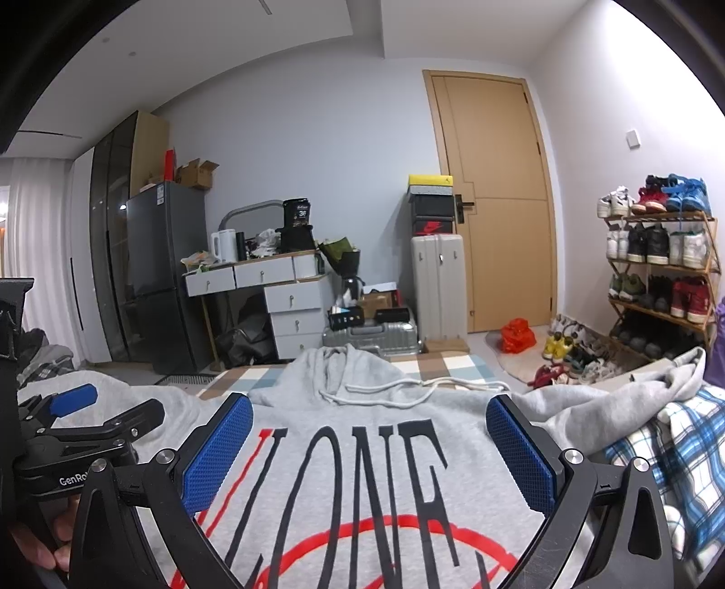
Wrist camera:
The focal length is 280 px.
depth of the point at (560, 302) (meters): 1.89
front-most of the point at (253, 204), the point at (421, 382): point at (421, 382)
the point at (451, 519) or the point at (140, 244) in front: point at (451, 519)
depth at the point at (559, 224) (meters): 1.75
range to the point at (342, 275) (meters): 1.71
